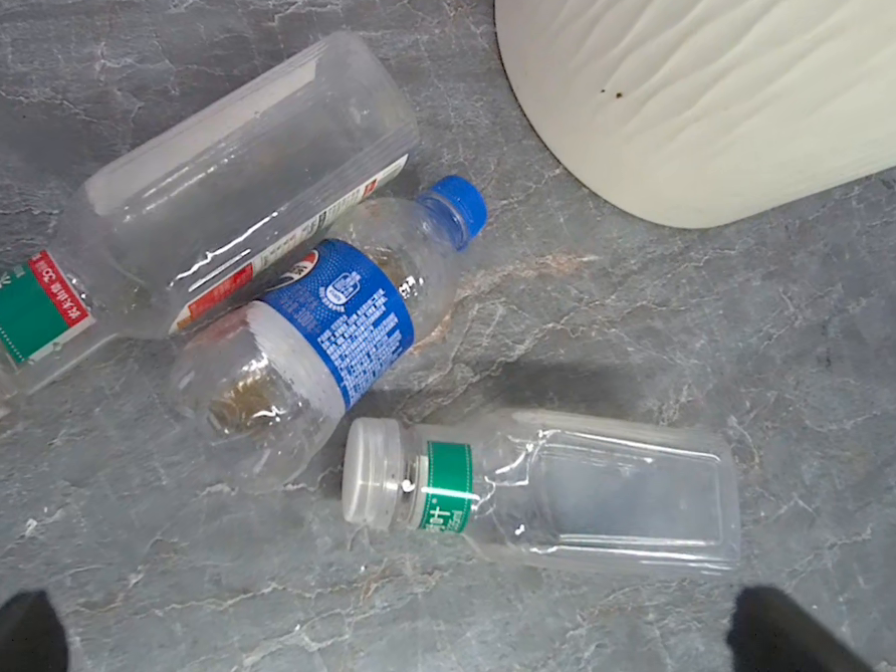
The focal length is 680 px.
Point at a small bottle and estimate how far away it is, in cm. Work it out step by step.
Location: (561, 490)
Endpoints: (345, 465), (739, 511)
Apparent size = √((739 − 345)² + (511 − 465)²) = 397 px
Physical size ≈ 16.3 cm
Depth = focal length × physical size ÷ apparent size = 680 × 16.3 ÷ 397 = 27.9 cm
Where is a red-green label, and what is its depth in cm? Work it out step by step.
Location: (31, 301)
Endpoints: (10, 269), (56, 343)
Apparent size = √((56 − 10)² + (343 − 269)²) = 87 px
Physical size ≈ 3.1 cm
Depth = focal length × physical size ÷ apparent size = 680 × 3.1 ÷ 87 = 24.2 cm
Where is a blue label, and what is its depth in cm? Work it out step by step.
Location: (340, 301)
Endpoints: (302, 259), (389, 368)
Apparent size = √((389 − 302)² + (368 − 259)²) = 139 px
Physical size ≈ 5.4 cm
Depth = focal length × physical size ÷ apparent size = 680 × 5.4 ÷ 139 = 26.4 cm
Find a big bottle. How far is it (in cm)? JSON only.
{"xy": [199, 210], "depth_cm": 25.4}
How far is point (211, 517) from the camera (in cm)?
28.2
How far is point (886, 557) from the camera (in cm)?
37.9
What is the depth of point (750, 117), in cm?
28.3
